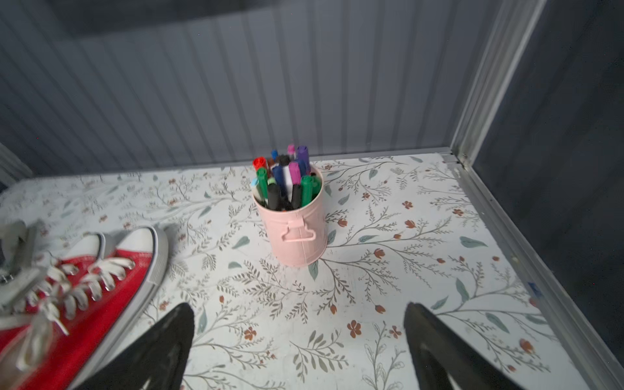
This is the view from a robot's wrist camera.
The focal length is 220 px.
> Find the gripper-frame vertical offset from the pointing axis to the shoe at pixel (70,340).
7.3 in down
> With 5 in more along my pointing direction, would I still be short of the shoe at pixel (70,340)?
No
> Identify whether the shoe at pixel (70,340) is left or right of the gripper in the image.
left
